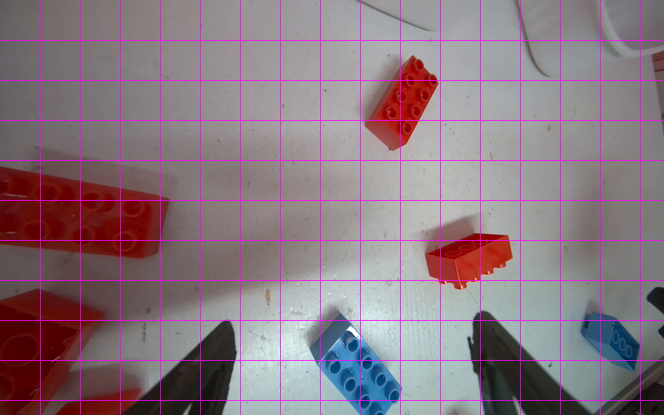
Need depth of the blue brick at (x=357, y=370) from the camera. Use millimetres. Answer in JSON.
{"estimate_mm": 156}
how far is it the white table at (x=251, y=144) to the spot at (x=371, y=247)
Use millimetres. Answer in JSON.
{"estimate_mm": 114}
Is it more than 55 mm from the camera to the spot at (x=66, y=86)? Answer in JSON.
{"estimate": true}
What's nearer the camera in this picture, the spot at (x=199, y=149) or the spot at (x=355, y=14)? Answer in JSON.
{"estimate": "spot at (x=199, y=149)"}
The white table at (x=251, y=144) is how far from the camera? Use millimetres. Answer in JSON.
{"estimate_mm": 159}
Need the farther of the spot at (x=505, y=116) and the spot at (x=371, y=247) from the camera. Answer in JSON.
{"estimate": "spot at (x=505, y=116)"}
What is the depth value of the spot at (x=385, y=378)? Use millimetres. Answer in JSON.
{"estimate_mm": 158}
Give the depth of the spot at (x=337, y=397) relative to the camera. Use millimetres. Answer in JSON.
{"estimate_mm": 168}
